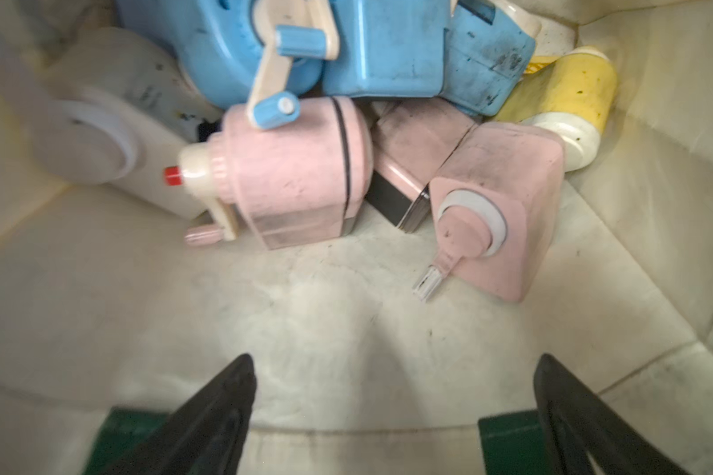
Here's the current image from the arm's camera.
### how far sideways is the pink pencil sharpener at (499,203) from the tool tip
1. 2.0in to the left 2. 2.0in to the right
2. 2.0in to the right

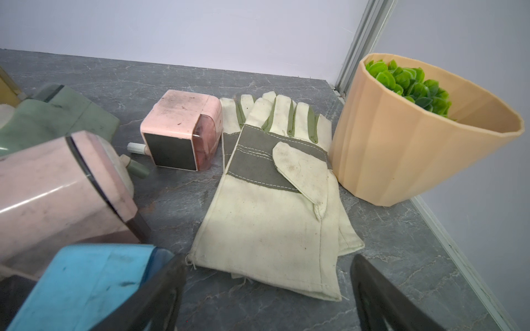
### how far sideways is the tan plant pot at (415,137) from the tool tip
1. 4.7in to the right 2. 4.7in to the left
1. 4.7in to the right

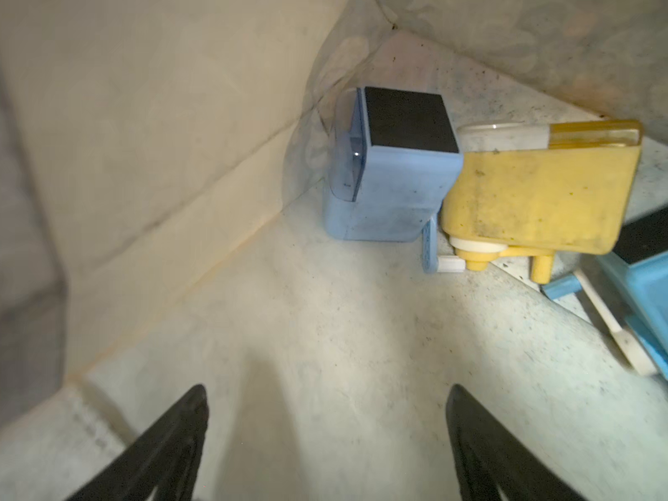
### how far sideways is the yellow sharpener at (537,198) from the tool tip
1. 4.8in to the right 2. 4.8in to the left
1. 4.8in to the right

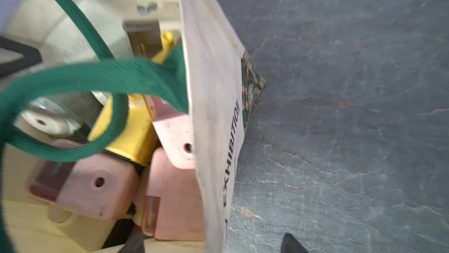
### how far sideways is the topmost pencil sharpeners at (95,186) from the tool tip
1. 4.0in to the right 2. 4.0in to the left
2. 4.0in to the left

